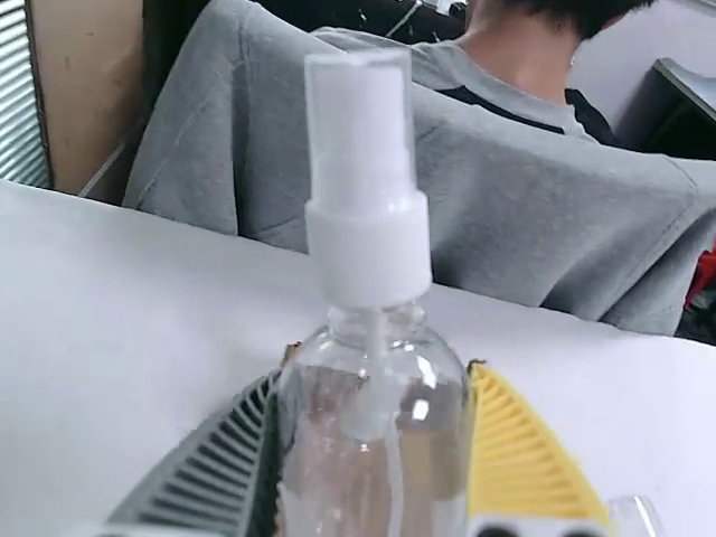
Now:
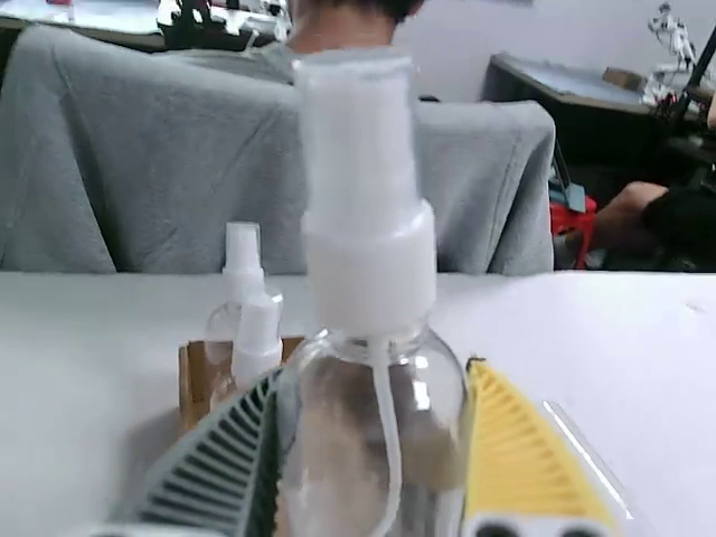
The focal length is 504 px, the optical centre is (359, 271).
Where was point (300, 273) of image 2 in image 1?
hidden
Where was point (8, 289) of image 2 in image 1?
[140, 226]
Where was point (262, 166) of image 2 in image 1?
hidden
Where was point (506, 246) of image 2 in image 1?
[630, 301]
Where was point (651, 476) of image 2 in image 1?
out of view
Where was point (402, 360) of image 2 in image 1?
moved
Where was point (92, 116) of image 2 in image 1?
[257, 90]
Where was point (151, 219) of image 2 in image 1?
[284, 195]
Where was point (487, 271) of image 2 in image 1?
[600, 319]
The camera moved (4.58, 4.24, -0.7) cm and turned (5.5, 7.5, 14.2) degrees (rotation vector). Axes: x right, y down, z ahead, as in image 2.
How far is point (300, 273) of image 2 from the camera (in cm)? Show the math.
Same point in image 1: hidden, so can't triangulate
Depth by eye ≈ 46.1 cm
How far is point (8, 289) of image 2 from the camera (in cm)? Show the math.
Same point in image 1: (140, 226)
Lens distortion: small
Without the rotation = (140, 226) rotated by (-5.5, -7.5, -14.2) degrees = (58, 340)
Shift in y = 340 − 289 = 51 px
Pixels from centre = 340 − 271 = 69 px
Depth = (focal length × move down − pixels from centre × move ahead) ÷ shift = (504 × 4.24 − 69 × (-0.7)) ÷ 51 = (2136.96 − (-48.3)) ÷ 51 = 2185.26 ÷ 51 = 42.8 cm
